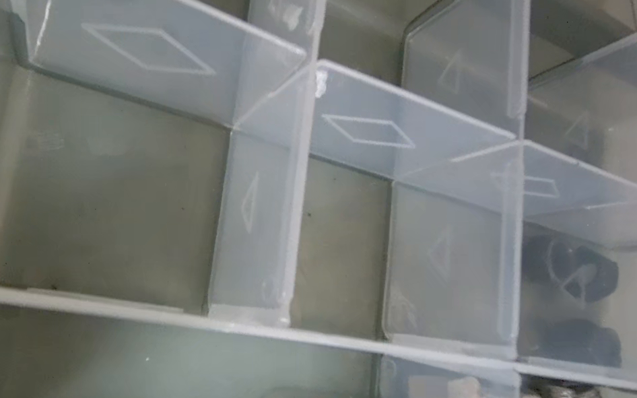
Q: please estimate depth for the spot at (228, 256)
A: Roughly 13.7 centimeters.
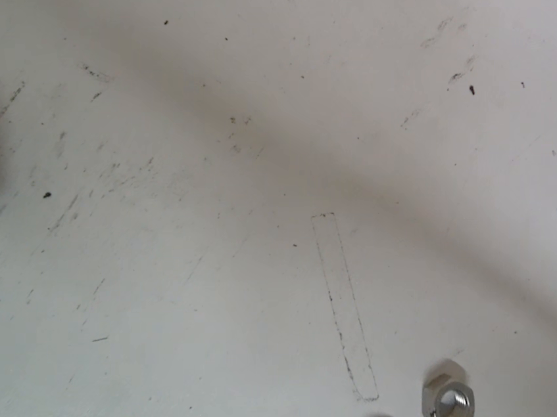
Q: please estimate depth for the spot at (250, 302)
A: Roughly 21.3 centimeters.
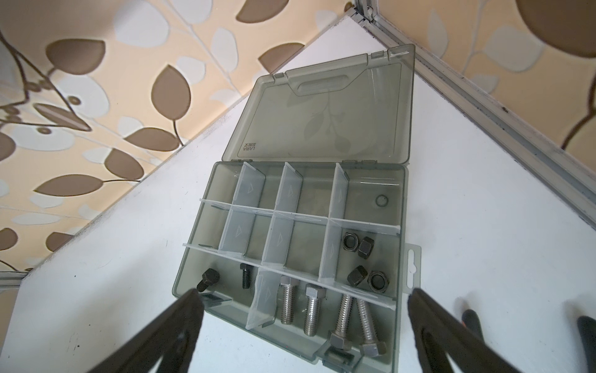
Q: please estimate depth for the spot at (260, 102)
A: Roughly 42.2 centimeters.
